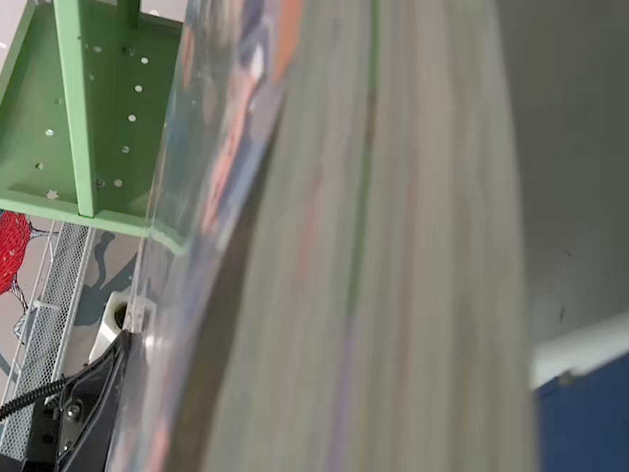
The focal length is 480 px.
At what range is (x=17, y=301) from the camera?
63.8cm

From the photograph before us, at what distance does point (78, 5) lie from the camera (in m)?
0.190

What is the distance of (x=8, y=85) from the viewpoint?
13.85 inches

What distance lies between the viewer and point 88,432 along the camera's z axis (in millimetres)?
214

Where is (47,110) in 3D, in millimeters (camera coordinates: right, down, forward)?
(-213, -95, 360)

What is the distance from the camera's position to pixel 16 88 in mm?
355

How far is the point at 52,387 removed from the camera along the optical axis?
0.877 ft

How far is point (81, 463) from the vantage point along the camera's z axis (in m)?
0.213

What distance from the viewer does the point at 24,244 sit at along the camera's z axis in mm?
677

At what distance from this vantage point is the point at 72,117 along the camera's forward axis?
0.799 ft
